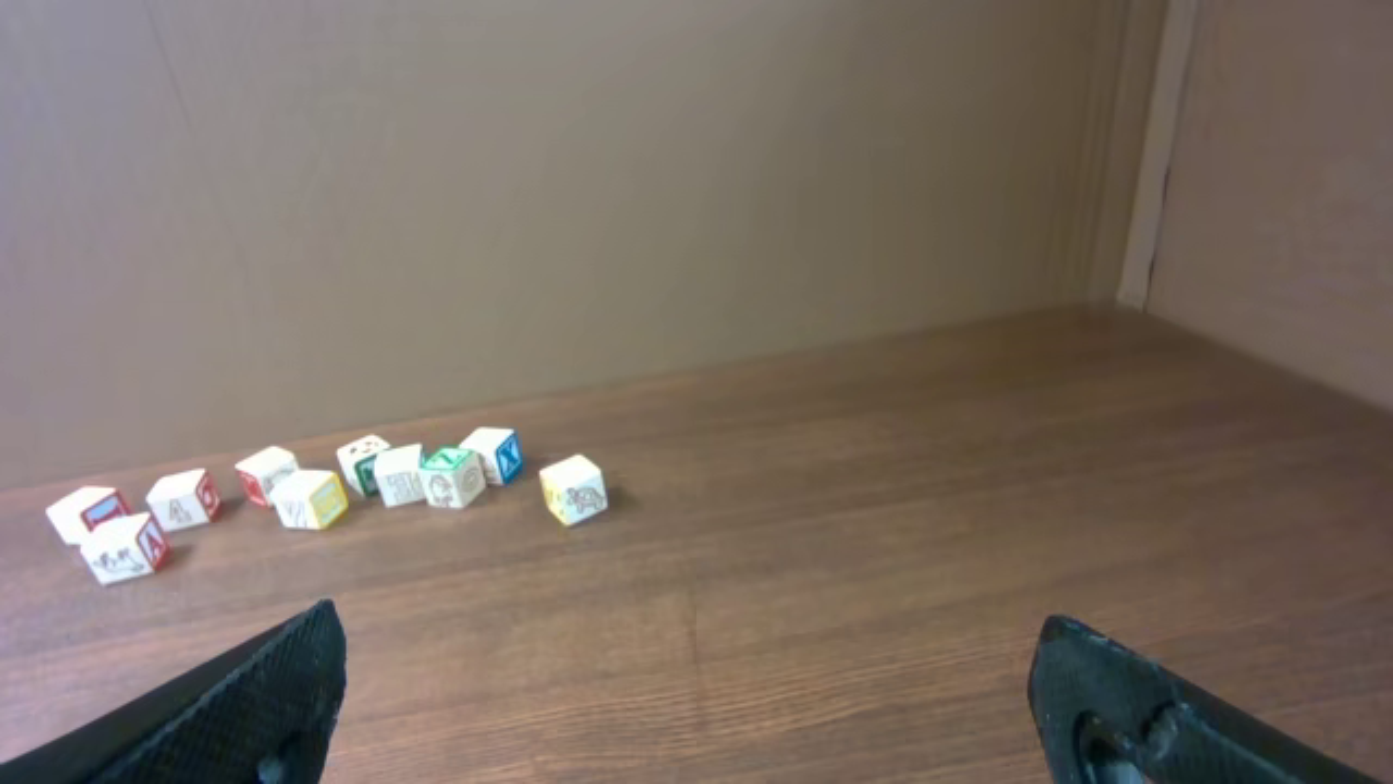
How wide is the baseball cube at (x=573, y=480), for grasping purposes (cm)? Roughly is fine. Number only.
4
